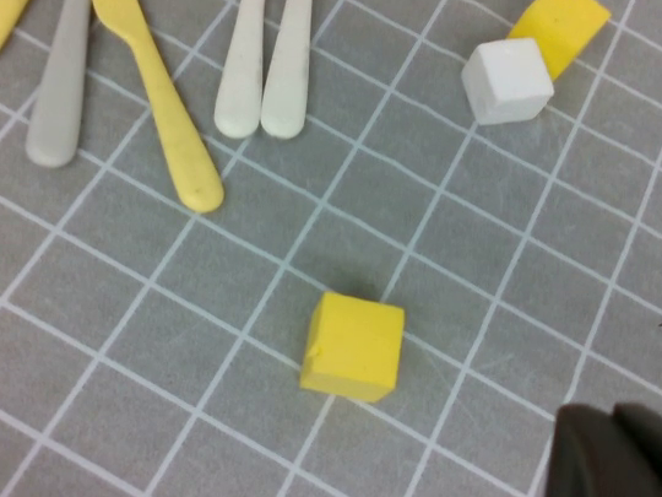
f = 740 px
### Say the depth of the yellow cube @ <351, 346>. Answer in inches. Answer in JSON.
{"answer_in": 12.1}

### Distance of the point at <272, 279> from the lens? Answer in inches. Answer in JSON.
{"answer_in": 13.8}

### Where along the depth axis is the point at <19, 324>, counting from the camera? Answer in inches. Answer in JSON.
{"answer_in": 12.6}

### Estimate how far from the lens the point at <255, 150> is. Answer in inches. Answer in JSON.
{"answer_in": 14.8}

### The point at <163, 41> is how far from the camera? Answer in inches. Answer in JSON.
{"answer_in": 15.2}

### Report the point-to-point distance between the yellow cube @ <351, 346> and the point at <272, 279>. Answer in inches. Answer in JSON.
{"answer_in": 2.4}

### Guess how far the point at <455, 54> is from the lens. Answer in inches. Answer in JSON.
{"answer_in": 16.6}

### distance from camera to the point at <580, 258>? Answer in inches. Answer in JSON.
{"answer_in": 15.3}

